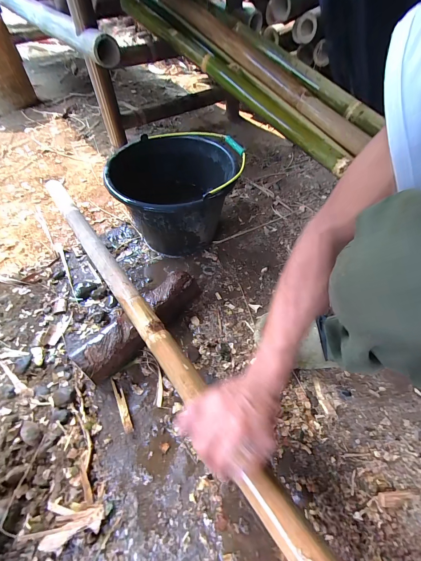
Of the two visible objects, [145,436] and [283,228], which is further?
[283,228]

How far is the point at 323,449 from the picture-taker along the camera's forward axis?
16.03 inches

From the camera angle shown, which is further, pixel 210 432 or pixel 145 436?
pixel 145 436

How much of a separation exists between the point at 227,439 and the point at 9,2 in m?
1.450

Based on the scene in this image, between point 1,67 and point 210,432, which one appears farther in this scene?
point 1,67

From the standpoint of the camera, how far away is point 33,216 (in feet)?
2.346

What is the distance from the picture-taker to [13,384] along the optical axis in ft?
1.461

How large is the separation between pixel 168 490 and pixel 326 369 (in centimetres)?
33.6

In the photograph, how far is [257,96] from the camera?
622 mm

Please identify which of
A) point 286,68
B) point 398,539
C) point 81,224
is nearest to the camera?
point 398,539

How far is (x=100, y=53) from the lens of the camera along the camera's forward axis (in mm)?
632

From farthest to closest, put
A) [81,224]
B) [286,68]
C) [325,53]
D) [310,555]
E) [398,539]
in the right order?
1. [325,53]
2. [286,68]
3. [81,224]
4. [398,539]
5. [310,555]

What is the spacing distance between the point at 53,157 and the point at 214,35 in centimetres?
63.2

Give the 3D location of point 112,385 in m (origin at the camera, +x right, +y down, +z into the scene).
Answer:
(-0.175, 0.189, 0.457)

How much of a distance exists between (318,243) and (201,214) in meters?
0.277

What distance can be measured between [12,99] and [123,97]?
0.443 m

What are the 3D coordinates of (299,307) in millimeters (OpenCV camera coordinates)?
(119, 36, 343)

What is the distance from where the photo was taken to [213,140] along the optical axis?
2.009ft

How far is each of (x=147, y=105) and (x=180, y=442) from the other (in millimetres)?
1350

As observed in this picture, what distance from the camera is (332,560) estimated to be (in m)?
0.276

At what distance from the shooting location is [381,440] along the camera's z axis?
415 mm

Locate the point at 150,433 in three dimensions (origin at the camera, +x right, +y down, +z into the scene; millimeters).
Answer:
(-100, 254, 422)

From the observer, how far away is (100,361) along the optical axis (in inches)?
16.92
